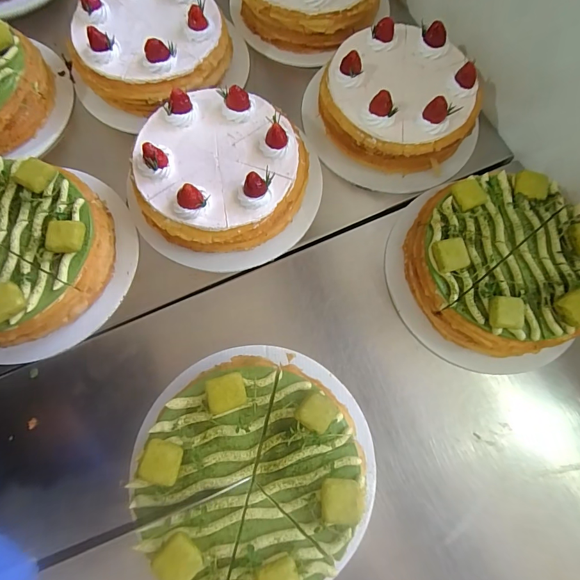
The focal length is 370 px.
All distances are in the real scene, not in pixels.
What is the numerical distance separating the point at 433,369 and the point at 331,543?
0.18 m

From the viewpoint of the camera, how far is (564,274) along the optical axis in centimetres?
33.7

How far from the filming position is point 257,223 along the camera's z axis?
1.160 feet

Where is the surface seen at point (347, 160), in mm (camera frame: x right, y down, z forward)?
(68, -153, 432)

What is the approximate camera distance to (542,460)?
1.155 ft

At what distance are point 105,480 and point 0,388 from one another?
0.13 metres

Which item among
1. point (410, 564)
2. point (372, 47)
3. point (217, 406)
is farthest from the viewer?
point (372, 47)

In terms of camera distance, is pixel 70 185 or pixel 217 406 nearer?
pixel 217 406

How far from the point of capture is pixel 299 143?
382 mm

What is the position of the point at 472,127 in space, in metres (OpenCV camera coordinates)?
(0.200, -0.179, 0.399)

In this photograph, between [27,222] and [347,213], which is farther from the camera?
[347,213]

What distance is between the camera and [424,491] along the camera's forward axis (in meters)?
0.34

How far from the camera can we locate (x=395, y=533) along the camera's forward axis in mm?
338

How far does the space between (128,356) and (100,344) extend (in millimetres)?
32

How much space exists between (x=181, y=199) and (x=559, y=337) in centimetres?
36.2

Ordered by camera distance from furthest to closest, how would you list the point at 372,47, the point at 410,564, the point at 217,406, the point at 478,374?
the point at 372,47
the point at 478,374
the point at 410,564
the point at 217,406

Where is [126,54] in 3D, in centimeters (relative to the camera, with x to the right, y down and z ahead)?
(-17.8, -25.7, 40.3)

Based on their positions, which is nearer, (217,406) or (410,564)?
(217,406)

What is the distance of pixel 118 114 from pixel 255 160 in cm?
19.9

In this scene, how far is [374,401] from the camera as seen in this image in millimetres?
368

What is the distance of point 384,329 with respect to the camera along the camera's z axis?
0.39 m

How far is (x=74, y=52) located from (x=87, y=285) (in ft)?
0.86

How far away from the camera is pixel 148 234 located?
0.41 metres
